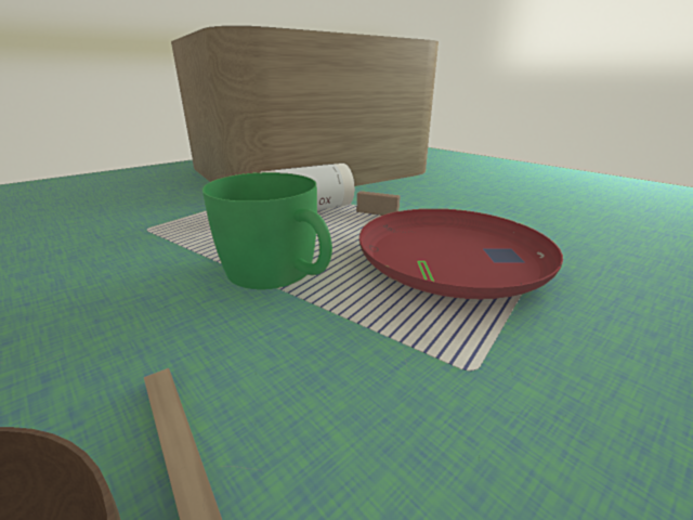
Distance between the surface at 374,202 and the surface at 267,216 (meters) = 0.221
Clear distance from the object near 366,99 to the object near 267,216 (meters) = 0.167
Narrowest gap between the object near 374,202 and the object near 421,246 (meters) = 0.039
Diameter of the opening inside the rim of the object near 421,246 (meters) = 0.177
